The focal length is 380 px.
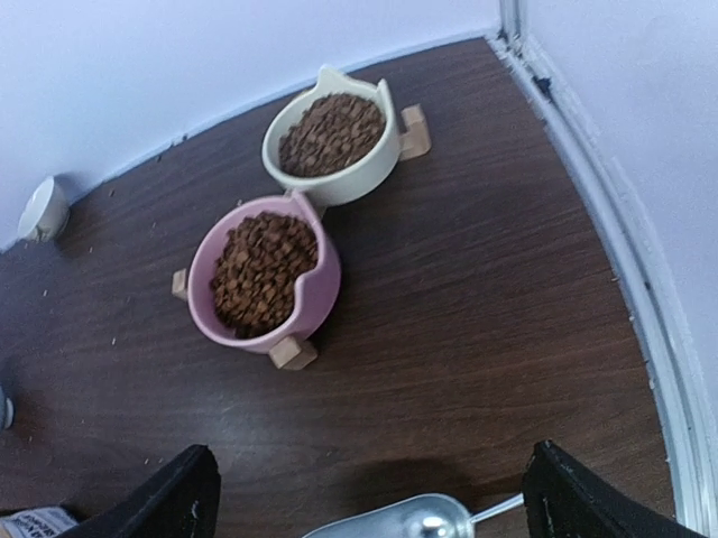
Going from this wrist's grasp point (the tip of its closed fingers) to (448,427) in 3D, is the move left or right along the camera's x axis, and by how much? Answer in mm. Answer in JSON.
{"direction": "right", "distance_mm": 57}

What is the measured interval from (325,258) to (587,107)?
0.32 m

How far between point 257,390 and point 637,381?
30.1 cm

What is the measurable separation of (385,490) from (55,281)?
1.906 feet

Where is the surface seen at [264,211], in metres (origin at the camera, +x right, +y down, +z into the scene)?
(-0.087, -0.048, 0.318)

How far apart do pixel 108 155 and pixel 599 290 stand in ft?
2.26

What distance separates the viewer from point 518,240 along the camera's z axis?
0.29 metres

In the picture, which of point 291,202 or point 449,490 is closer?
point 449,490

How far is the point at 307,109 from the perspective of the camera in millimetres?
365

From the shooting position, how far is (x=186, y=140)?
489 mm

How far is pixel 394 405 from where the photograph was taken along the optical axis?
26.6cm

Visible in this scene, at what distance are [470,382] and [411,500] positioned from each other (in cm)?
9.4

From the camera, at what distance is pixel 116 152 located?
514mm

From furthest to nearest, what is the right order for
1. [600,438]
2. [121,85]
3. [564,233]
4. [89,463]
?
[121,85] > [89,463] > [564,233] > [600,438]

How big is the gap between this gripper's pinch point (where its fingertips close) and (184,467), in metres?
0.05

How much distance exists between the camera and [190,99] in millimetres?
468

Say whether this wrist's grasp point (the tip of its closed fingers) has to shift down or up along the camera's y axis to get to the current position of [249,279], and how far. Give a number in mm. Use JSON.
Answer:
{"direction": "up", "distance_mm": 45}

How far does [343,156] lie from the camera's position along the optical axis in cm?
32.9

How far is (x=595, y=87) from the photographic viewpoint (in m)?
0.30

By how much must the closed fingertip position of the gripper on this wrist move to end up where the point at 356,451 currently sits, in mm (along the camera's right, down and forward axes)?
(-8, 82, 167)

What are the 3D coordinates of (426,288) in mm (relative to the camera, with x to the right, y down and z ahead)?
(49, 17, 297)

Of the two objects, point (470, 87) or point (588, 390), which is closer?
point (588, 390)

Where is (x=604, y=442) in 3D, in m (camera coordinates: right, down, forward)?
(0.167, 0.122, 0.210)

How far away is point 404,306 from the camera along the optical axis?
296mm

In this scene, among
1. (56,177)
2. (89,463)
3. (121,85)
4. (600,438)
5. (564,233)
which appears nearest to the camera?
(600,438)

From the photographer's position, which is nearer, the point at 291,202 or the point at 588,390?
the point at 588,390

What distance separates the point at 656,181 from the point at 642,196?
3.3 cm
